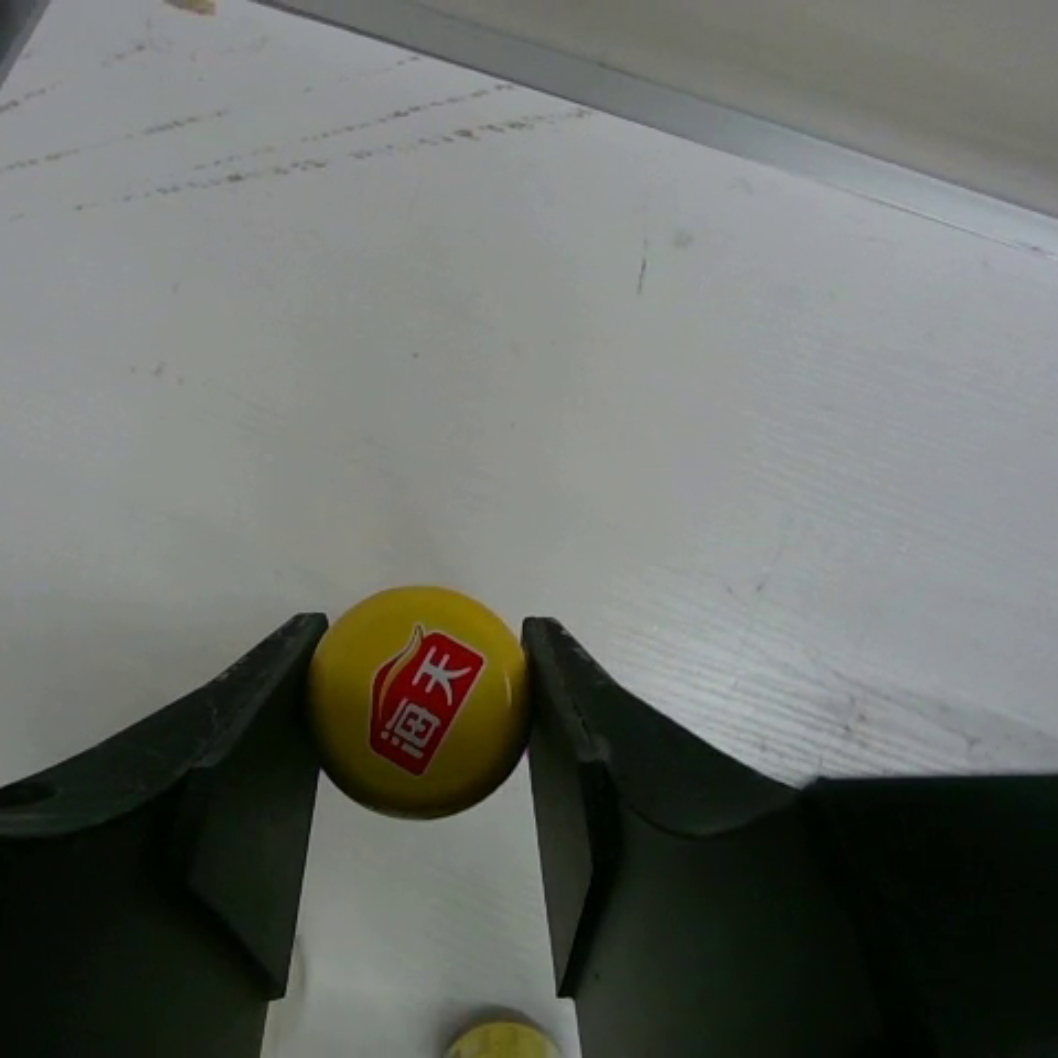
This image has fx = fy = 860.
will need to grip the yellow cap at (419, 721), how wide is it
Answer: 31 mm
